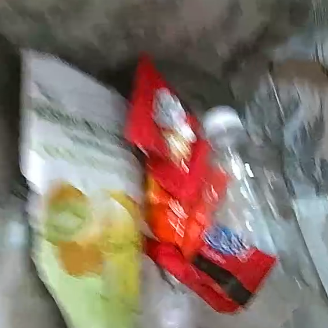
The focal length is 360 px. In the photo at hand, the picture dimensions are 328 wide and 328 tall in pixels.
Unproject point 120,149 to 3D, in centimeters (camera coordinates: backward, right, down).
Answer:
(-21.6, -2.6, -0.9)

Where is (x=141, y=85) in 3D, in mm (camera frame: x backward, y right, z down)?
(-221, -15, -50)

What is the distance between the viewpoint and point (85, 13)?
164 millimetres

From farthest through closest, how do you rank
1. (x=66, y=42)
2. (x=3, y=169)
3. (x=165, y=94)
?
(x=165, y=94)
(x=66, y=42)
(x=3, y=169)

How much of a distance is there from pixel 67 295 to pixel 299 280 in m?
0.193

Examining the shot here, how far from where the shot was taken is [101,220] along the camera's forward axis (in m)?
0.183

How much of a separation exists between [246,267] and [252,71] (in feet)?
0.470

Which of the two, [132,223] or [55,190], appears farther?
[132,223]

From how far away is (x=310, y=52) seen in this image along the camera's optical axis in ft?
0.602

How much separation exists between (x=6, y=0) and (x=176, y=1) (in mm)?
81

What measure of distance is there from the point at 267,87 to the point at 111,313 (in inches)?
6.86

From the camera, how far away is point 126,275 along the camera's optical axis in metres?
0.185

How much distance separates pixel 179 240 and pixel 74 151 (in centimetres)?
10.6

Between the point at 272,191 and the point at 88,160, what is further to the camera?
the point at 272,191

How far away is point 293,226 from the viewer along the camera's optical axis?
0.257 meters

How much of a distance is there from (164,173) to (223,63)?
9.0 centimetres

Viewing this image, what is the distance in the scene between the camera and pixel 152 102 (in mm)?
228

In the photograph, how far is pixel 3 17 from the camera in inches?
5.83

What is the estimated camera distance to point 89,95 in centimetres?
19.8

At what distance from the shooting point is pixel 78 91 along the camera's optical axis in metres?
0.190

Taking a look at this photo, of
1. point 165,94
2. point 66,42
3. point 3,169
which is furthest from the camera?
point 165,94

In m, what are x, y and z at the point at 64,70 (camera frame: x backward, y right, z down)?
(-0.182, -0.052, -0.051)
